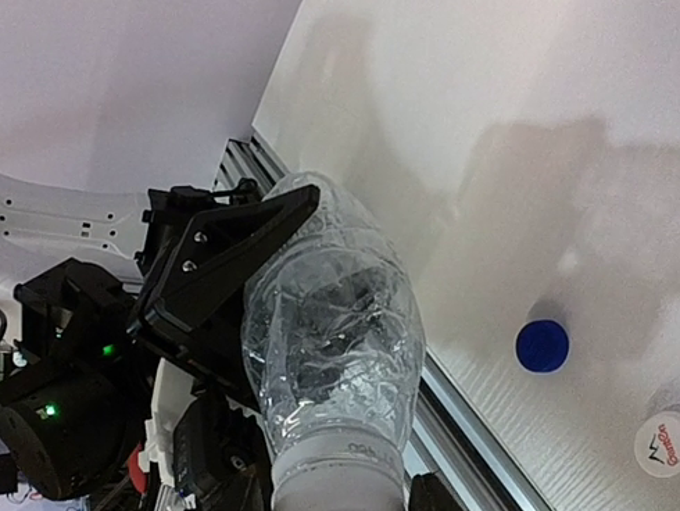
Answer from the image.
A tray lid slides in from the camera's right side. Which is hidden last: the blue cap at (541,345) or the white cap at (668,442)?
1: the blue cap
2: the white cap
1
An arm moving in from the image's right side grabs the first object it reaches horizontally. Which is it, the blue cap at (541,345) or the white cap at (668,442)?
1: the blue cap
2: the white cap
2
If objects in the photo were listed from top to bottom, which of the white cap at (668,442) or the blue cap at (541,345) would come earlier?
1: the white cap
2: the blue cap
2
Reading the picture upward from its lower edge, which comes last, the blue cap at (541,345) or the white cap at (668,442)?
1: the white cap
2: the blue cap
2
